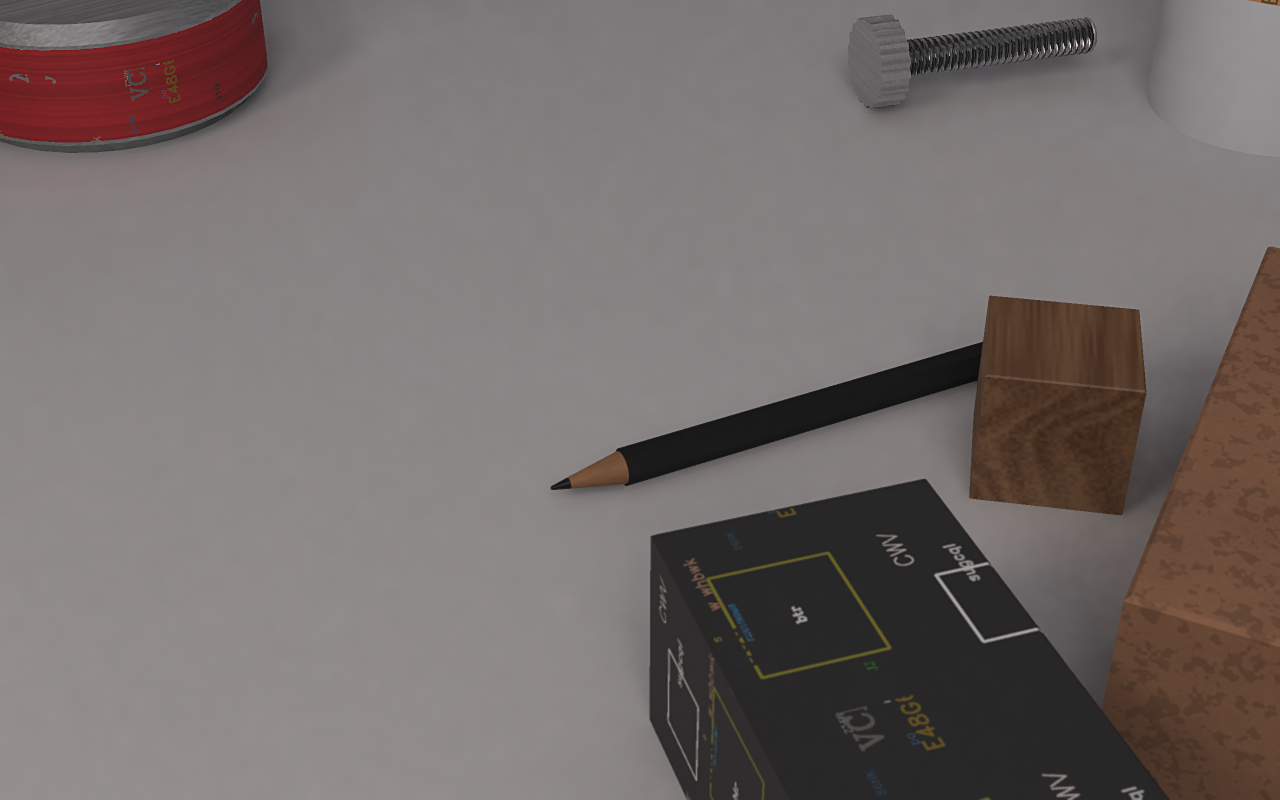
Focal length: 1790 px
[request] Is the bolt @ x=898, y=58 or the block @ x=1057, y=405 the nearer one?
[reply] block
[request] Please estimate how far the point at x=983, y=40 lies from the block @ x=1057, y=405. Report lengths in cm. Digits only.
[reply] 18.4
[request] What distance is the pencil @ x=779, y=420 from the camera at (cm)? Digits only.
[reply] 35.2
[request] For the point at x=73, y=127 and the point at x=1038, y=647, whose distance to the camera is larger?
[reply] point at x=73, y=127
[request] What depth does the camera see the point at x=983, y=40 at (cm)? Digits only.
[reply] 48.0
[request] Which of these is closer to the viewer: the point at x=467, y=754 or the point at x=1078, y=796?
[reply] point at x=1078, y=796
